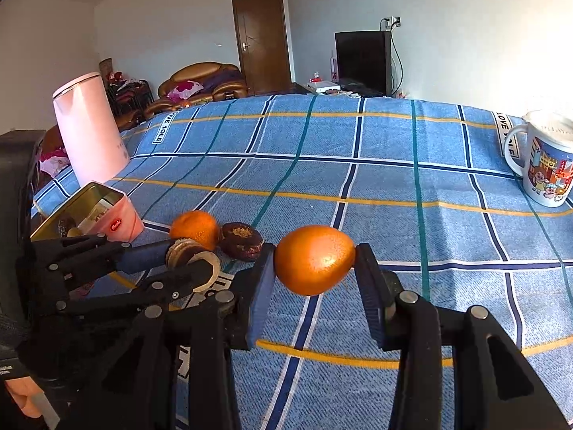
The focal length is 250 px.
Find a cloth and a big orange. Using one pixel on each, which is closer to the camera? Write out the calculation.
Cloth: at (349, 164), depth ≈ 30.3 cm
Big orange: at (314, 258), depth ≈ 10.3 cm
Comparison: 10.3 < 30.3
Answer: big orange
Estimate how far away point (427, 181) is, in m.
0.263
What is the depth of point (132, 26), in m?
2.549
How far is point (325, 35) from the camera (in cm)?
241.2
